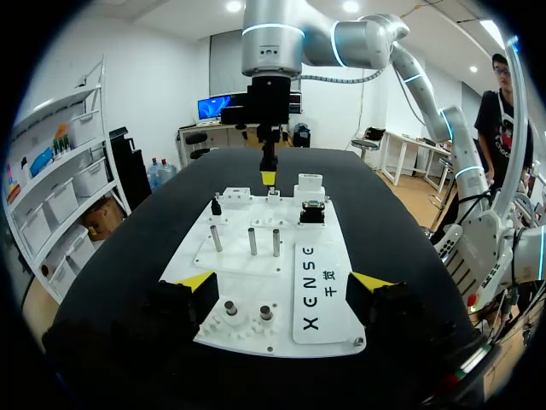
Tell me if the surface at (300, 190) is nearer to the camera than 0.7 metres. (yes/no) yes
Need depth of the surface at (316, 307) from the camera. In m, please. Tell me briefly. About 0.167 metres.
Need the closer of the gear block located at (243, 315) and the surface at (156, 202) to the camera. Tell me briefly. Looks like the gear block located at (243, 315).
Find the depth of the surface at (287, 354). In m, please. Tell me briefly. About 0.124 metres.
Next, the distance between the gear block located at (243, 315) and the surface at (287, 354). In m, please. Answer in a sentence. It's about 0.056 metres.
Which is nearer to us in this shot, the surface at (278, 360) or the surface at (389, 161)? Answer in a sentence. The surface at (278, 360) is closest.
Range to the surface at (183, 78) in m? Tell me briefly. Around 1.924 metres.
